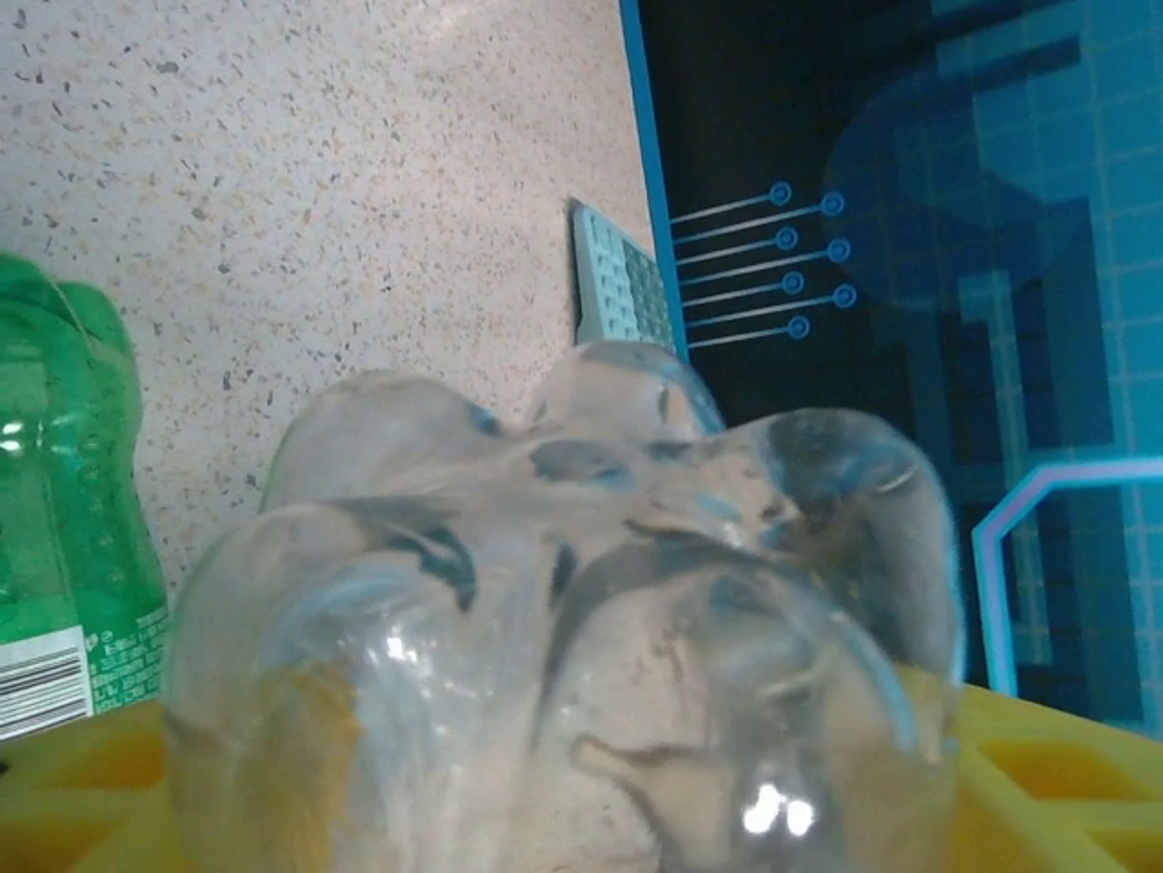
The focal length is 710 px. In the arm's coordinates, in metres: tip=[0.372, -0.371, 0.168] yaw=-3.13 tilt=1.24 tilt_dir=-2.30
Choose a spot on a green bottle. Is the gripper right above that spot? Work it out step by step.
Green bottle: at (82, 590)
Going straight down, the gripper lands at: (155, 676)
Gap right in the picture ~ -0.017 m
Gap up in the picture ~ 0.015 m
Picture right, in the arm's axes = (cos(yaw), sin(yaw)) = (cos(-3.13), sin(-3.13)) = (-1.000, -0.012)
Picture up, in the arm's axes = (-sin(yaw), cos(yaw)) = (0.012, -1.000)
Move = gap right * picture right + gap up * picture up = -0.017 * (-1.000, -0.012) + 0.015 * (0.012, -1.000) = (0.017, -0.015) m
Target = tip + move = (0.372, -0.371) + (0.017, -0.015) = (0.389, -0.386) m
Length of the move = sqrt(0.017**2 + (-0.015)**2) = 0.023 m
Lined up (within 0.02 m)? 0.023 >= 0.02, so no
